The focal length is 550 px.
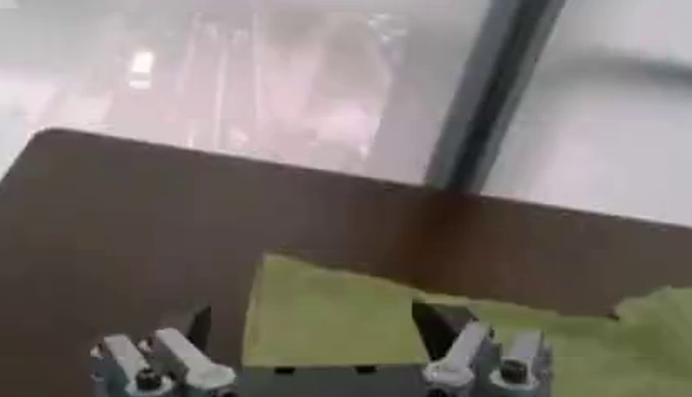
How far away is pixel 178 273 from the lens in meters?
0.36

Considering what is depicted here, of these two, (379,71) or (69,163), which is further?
(379,71)

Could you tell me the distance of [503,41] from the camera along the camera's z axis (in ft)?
1.98

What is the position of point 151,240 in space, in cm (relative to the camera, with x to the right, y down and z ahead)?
(-13.5, 2.9, 37.2)

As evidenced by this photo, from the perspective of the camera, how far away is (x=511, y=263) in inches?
18.48

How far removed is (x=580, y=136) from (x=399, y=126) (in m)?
0.25

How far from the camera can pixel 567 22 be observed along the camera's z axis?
0.61m

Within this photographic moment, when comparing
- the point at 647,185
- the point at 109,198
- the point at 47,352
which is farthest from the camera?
the point at 647,185

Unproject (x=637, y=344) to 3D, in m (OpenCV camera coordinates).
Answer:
(0.205, 0.103, 0.417)

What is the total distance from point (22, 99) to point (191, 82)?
0.17m

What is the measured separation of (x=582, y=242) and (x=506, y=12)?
9.74 inches

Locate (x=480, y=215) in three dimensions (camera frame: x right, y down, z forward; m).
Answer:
(0.118, 0.015, 0.511)

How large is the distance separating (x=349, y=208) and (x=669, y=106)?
483 mm

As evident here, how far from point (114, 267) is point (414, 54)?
386 millimetres

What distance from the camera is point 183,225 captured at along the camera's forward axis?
1.290 feet

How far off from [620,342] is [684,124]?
1.465ft

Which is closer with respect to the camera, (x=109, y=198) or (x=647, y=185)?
(x=109, y=198)

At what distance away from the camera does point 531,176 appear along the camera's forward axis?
735mm

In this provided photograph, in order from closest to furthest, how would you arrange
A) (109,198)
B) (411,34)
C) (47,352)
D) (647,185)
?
(47,352) → (109,198) → (411,34) → (647,185)

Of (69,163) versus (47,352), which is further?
(69,163)

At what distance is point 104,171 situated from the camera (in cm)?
41.3

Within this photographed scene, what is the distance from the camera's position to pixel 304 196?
459 mm

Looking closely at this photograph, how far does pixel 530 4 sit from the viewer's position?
58.7 cm
